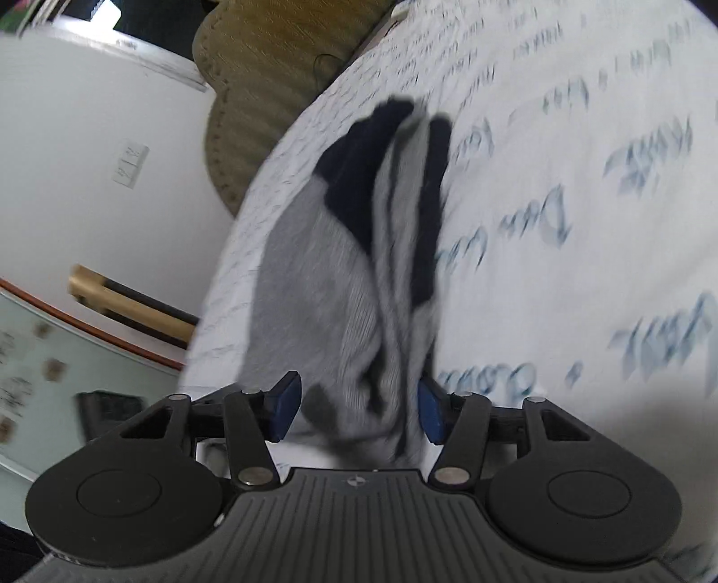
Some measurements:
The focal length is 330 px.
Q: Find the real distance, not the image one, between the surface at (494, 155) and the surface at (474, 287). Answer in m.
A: 0.08
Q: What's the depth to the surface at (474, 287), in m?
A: 0.15
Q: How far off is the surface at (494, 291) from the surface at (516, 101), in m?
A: 0.13
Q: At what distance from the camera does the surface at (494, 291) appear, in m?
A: 0.14
